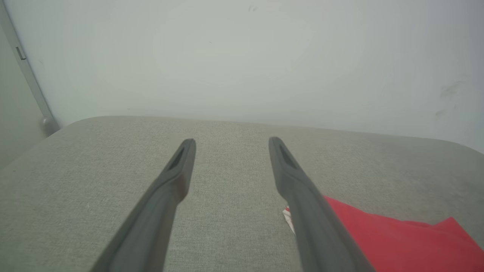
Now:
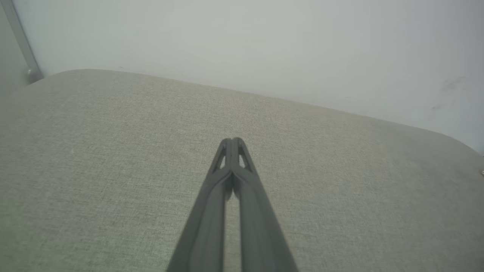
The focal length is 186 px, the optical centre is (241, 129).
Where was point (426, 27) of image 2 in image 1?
[413, 40]
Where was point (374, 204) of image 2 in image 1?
[377, 231]
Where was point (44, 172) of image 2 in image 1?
[64, 229]
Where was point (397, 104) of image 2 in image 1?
[398, 115]
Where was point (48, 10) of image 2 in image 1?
[60, 66]
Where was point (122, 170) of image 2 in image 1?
hidden
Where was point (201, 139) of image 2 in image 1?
[204, 180]
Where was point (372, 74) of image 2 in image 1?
[367, 90]
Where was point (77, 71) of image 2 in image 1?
[88, 121]
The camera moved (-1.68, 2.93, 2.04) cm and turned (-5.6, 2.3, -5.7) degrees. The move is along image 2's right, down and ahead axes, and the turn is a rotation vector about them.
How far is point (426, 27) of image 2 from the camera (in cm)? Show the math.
Match in image 1: (413, 40)
Lens distortion: too large to triangulate
Depth ≈ 50.9 cm
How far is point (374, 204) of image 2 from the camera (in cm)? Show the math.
Match in image 1: (377, 231)
Lens distortion: too large to triangulate
Depth ≈ 23.0 cm
